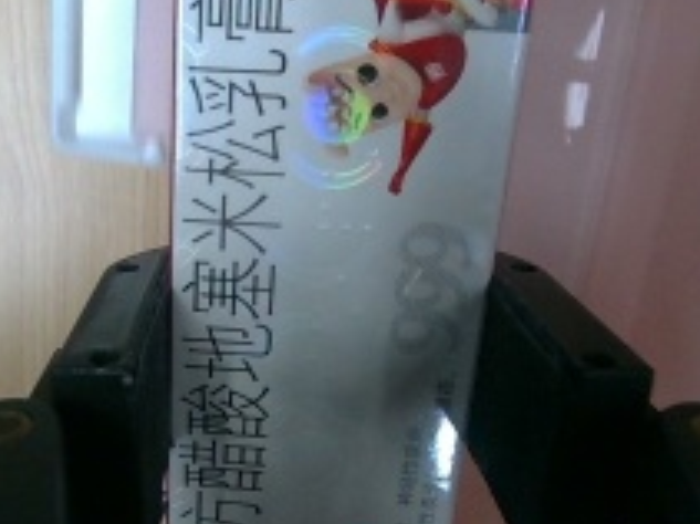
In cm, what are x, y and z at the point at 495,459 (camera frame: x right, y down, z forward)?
(1.7, 2.4, 9.1)

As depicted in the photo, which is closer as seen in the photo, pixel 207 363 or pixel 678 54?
pixel 207 363

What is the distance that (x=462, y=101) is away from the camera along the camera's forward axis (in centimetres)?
8.8

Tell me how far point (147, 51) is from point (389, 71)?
0.186 metres

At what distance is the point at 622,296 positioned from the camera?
0.300 meters

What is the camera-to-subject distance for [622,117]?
28.1cm

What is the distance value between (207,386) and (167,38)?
187 mm

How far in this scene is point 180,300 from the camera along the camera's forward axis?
9.0 centimetres

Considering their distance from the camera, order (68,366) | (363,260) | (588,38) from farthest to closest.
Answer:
1. (588,38)
2. (363,260)
3. (68,366)

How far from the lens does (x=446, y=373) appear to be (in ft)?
0.313

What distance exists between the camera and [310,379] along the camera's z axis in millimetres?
94

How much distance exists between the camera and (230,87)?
0.085m

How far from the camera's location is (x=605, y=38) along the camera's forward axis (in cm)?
27.2

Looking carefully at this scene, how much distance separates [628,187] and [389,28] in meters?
0.226

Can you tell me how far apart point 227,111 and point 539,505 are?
0.056 metres

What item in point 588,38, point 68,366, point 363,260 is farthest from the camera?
point 588,38

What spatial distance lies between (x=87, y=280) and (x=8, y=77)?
0.257ft

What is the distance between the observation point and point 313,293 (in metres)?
0.091

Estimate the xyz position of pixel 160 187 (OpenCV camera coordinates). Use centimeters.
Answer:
(-7.0, -2.8, 26.1)

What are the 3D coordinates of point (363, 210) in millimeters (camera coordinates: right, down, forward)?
(1, -6, 90)

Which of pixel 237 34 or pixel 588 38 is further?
pixel 588 38

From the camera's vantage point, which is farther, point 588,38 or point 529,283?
point 588,38

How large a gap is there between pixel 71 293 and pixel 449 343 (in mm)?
205
